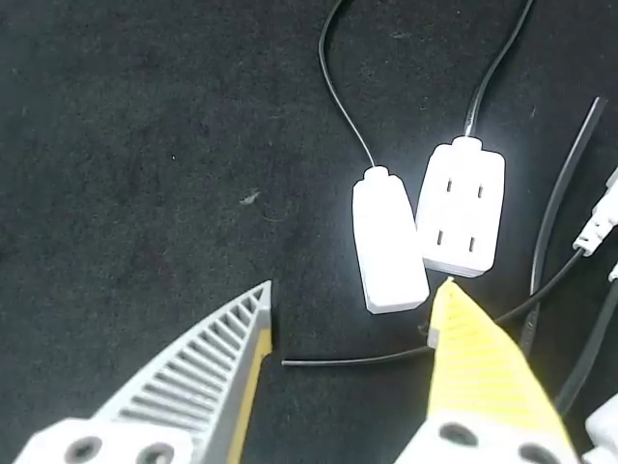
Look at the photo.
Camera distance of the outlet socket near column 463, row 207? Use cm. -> Around 16.3 cm.
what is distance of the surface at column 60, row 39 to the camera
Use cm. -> I'd estimate 21.6 cm.
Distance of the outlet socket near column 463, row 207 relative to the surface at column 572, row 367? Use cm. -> They're about 7.2 cm apart.
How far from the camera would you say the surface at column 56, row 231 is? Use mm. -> Around 191 mm.
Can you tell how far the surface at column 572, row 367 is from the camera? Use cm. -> 16.4 cm.
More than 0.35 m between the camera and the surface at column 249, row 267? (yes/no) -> No
